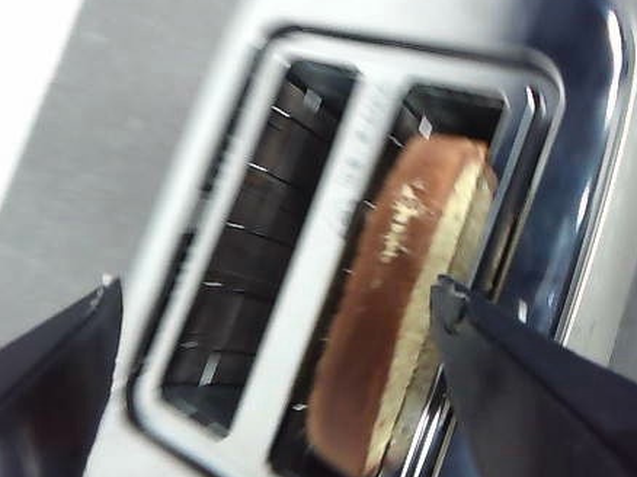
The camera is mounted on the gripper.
Question: Give the end-effector-frame move to the toaster at (375,38), all three parts. Answer in a sentence.
Answer: In the end effector's own frame, reaching the toaster at (375,38) takes a move of 3.5 cm right, 3.1 cm up and 12.6 cm forward.

Question: Do you know how far the fingertips are from the bread at (421,234)? Answer in a sentence.
Answer: The distance separating the bread at (421,234) from the fingertips is 7.2 cm.

